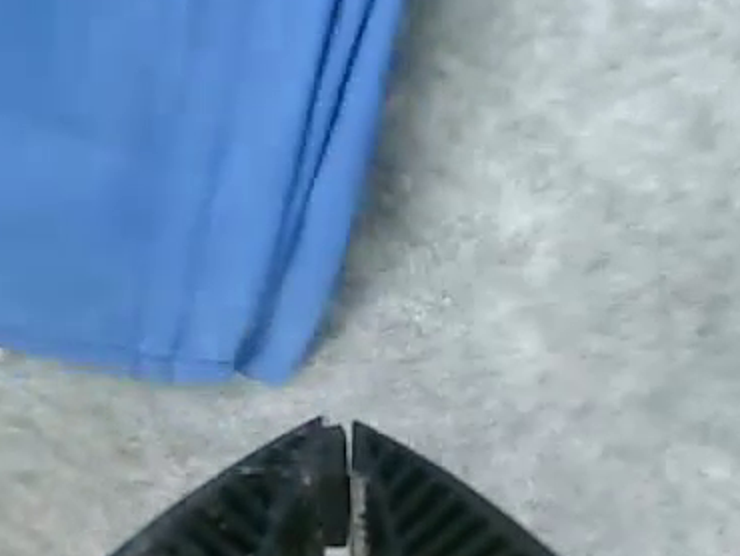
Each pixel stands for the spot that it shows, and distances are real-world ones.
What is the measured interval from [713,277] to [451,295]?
5.1 centimetres

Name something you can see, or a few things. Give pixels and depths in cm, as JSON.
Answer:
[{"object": "blue shirt", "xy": [73, 81], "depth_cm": 16.7}]

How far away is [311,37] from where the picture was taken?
0.162 m

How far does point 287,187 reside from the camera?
0.171m

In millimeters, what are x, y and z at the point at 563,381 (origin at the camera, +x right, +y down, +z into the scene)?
(40, 21, 185)

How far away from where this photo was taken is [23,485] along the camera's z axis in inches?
7.98

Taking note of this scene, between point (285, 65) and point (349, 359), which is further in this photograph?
point (349, 359)

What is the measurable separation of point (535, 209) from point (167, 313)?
75 millimetres

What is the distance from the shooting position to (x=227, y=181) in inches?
6.78

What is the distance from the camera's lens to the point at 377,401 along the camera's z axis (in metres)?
0.189

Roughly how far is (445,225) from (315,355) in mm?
39

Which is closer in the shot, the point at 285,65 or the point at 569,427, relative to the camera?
the point at 285,65

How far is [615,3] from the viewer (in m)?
0.156

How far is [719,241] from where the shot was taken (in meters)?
0.171

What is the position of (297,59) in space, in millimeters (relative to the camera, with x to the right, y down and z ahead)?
(-13, -38, 163)

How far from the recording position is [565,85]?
16.2cm

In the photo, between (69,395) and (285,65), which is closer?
(285,65)

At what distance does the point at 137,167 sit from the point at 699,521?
13.9cm
